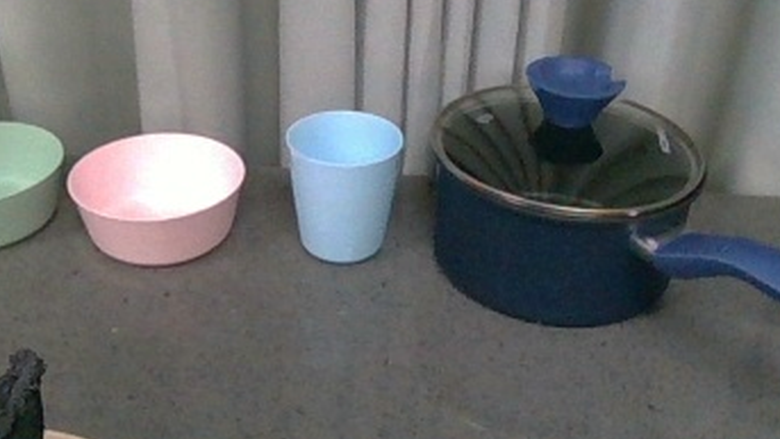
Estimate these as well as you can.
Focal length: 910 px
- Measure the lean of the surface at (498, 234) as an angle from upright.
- 1°.
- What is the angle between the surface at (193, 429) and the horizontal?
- 0°.
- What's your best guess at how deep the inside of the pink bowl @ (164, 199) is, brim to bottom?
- 3.7 centimetres.
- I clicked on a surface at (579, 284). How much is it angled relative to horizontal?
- 88°.
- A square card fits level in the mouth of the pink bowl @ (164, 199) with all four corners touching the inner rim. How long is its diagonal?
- 11.2 centimetres.
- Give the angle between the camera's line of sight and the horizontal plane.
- 33°.
